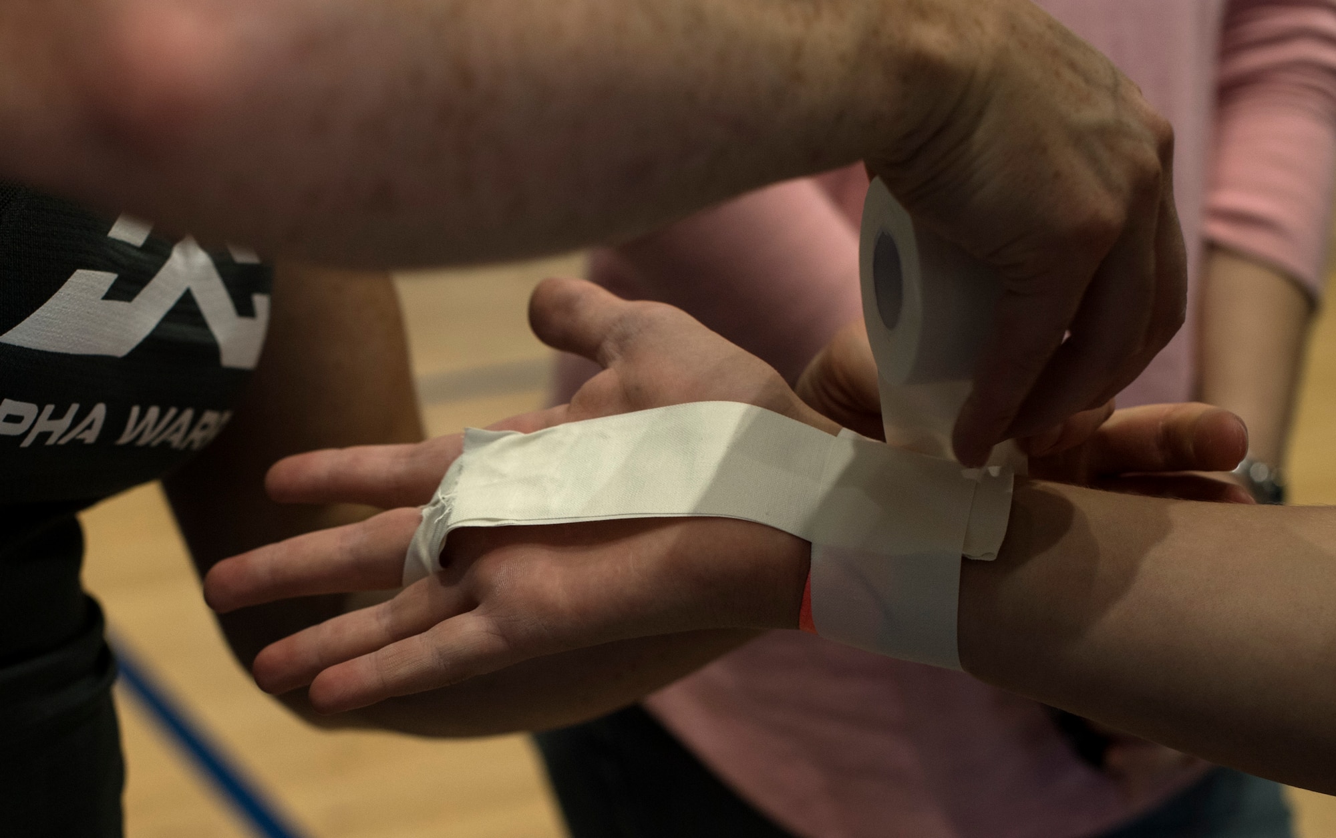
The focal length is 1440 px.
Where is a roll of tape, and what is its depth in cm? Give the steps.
Pixel: (923, 324)
Opposite edges: (878, 177), (950, 458)
Size in the image = √((950 - 878)² + (458 - 177)²) = 290 px
True size ≈ 7.6 cm
Distance from the camera = focal length · true size / size in the image = 1440 · 7.6 / 290 = 37.7 cm
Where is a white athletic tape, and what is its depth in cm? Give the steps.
Pixel: (793, 463)
Opposite edges: (419, 527), (1013, 447)
Size in the image = √((1013 - 419)² + (527 - 447)²) = 599 px
True size ≈ 17.3 cm
Distance from the camera = focal length · true size / size in the image = 1440 · 17.3 / 599 = 41.6 cm
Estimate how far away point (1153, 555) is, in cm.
40.5
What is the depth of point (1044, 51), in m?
0.329
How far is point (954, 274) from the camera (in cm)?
35.9
